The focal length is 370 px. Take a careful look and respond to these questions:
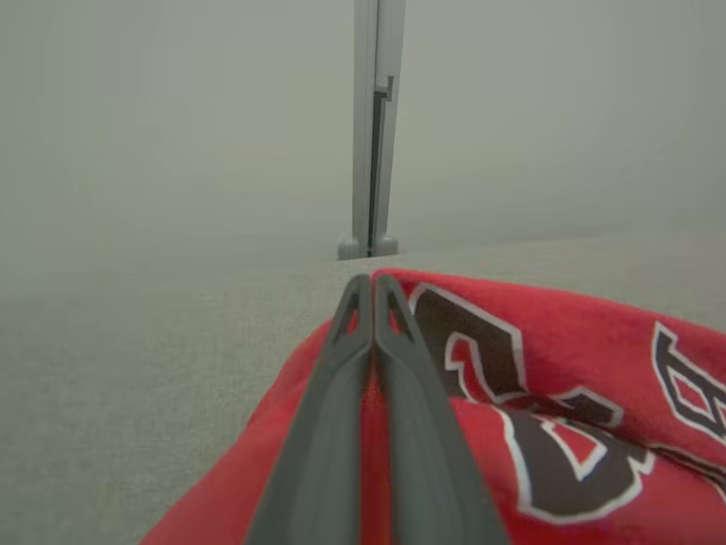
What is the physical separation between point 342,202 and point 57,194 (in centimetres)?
40.0

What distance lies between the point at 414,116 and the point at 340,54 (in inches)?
5.54

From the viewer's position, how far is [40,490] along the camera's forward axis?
0.589ft

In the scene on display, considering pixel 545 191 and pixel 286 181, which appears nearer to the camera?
pixel 286 181

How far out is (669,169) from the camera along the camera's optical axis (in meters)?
0.691

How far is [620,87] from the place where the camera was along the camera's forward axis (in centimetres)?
58.8

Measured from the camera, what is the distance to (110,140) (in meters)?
0.494

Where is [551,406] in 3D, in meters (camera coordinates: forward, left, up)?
(0.114, -0.059, -0.042)

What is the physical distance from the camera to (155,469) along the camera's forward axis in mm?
188

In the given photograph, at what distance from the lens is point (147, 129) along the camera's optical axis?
1.630ft

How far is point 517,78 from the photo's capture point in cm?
55.4

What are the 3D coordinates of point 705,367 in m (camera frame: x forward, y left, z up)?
(0.127, -0.126, -0.035)

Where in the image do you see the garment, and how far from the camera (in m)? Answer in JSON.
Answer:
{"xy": [579, 393], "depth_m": 0.111}

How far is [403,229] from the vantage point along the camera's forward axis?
67.0 cm

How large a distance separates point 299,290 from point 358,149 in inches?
12.83

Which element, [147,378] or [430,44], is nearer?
[147,378]

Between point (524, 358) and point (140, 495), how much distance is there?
0.185 m

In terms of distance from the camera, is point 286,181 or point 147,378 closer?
point 147,378
